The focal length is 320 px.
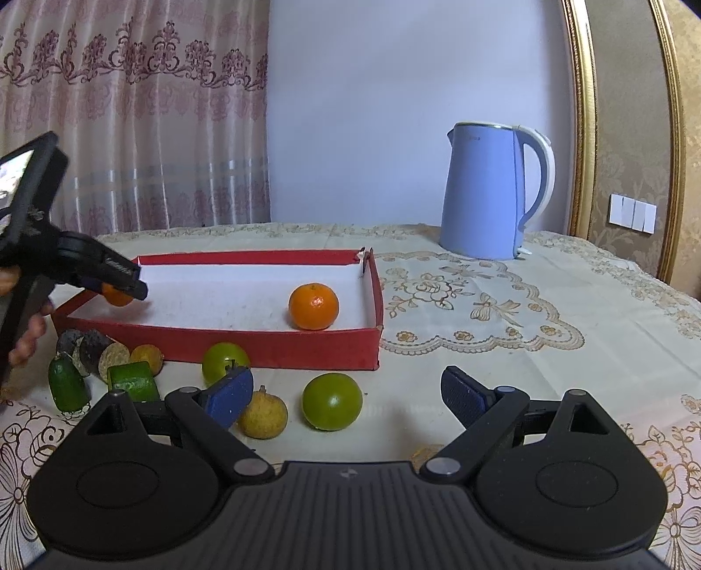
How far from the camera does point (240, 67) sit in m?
1.10

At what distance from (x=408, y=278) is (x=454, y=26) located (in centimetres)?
104.7

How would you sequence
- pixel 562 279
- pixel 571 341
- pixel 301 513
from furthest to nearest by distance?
1. pixel 562 279
2. pixel 571 341
3. pixel 301 513

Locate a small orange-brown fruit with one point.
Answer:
(148, 358)

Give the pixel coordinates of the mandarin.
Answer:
[114,297]

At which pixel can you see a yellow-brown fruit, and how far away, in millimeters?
[262, 416], 157 millimeters

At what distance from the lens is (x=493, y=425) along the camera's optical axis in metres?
0.07

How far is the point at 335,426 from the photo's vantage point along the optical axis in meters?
0.17

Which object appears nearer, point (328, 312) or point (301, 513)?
point (301, 513)

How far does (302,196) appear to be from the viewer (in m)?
1.35

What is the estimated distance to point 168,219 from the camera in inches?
39.59

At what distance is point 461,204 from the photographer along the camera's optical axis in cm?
50.8

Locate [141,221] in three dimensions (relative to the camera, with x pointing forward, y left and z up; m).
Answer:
(0.973, 0.724, 0.246)

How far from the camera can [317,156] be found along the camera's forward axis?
1255mm

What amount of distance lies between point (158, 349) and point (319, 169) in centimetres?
118.5

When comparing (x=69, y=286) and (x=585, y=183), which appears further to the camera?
(x=585, y=183)

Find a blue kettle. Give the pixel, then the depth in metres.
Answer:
(490, 193), 0.476 metres

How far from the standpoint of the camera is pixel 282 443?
16.4 cm

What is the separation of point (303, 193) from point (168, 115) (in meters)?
0.65

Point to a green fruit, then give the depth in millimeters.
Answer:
[332, 401], 167 millimeters

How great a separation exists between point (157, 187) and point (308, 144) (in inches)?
24.73

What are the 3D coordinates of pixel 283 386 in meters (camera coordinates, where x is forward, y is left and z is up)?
(0.214, 0.043, -0.065)
